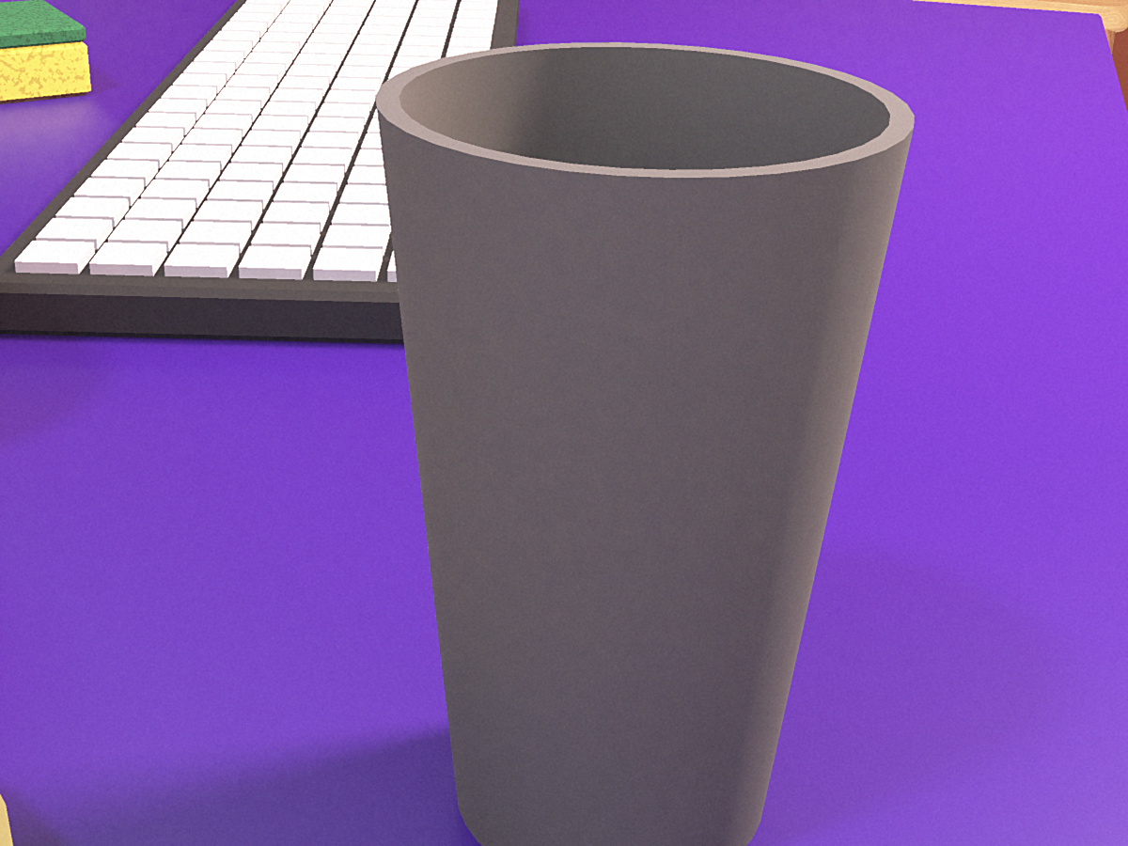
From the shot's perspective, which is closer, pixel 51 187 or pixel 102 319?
pixel 102 319

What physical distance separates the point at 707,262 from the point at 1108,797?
127mm

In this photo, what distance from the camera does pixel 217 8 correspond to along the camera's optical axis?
795 mm

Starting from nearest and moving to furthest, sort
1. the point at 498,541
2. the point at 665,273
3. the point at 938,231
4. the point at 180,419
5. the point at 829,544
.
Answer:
the point at 665,273, the point at 498,541, the point at 829,544, the point at 180,419, the point at 938,231

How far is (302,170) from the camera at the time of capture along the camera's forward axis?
0.49m

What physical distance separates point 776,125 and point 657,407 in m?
0.06

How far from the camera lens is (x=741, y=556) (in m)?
0.21

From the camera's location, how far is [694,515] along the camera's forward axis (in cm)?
20.2

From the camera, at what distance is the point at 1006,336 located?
434mm

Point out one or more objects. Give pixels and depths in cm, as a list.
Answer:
- cup [629,410]: 19.3 cm

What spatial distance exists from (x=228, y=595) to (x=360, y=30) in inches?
17.22

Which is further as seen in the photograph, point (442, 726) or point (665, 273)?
point (442, 726)

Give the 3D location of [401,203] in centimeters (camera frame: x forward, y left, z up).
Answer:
(20.0, 2.0, 2.7)

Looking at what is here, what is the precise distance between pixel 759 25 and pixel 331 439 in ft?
1.62

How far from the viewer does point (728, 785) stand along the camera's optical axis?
0.756ft

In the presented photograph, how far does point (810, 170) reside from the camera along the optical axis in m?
0.18

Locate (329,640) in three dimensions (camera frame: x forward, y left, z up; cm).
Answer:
(29.2, 4.2, -3.9)

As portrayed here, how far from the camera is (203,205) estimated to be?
461 millimetres
